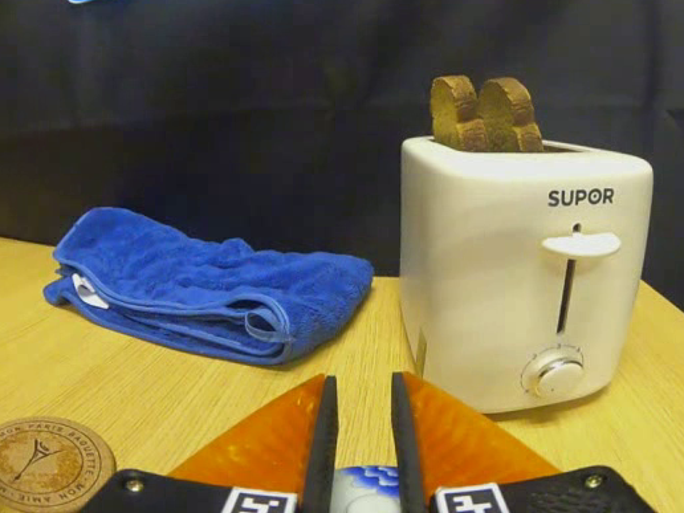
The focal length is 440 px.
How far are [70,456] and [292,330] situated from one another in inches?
6.47

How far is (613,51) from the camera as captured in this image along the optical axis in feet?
1.079

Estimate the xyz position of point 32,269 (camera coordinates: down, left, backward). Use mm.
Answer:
(35, 375, -417)

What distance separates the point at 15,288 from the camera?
367 millimetres

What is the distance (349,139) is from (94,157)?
0.298 meters

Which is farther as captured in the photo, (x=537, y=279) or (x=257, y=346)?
(x=257, y=346)

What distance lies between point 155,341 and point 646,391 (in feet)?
1.148

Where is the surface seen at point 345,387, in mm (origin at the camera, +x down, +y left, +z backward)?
(94, -2, -256)

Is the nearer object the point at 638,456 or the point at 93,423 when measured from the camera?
the point at 638,456

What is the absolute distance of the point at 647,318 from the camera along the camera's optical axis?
0.976 feet

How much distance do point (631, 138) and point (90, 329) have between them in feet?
1.849

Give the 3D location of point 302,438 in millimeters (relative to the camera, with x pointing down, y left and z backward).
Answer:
(51, 10, -95)

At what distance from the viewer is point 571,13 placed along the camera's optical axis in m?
0.321

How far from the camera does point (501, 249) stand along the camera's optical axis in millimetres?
176

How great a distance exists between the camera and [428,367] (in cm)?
22.8

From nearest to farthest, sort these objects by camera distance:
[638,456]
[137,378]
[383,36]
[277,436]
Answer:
[277,436]
[638,456]
[137,378]
[383,36]

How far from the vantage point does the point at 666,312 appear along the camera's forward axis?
0.982ft

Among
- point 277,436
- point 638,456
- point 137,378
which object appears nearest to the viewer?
point 277,436

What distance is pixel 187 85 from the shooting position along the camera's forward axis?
14.89 inches

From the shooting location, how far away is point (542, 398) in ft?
0.681

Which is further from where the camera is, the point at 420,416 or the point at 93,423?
the point at 93,423

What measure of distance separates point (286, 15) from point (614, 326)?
0.396 m

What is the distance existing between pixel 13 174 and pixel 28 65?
0.554 feet
